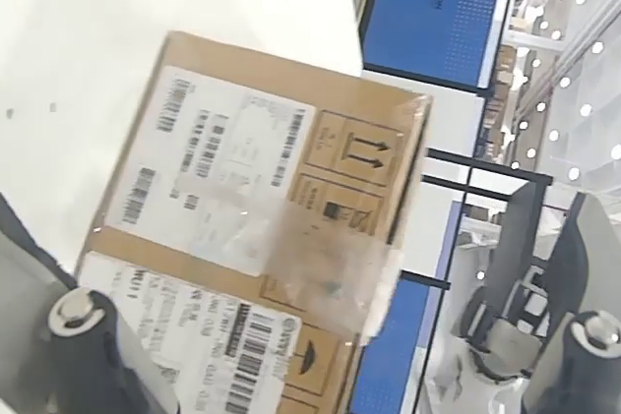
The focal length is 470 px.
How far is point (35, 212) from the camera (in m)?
0.220
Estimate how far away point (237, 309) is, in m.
0.250
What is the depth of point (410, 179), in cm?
26.1
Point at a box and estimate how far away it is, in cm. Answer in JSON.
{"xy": [248, 223], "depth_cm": 25.8}
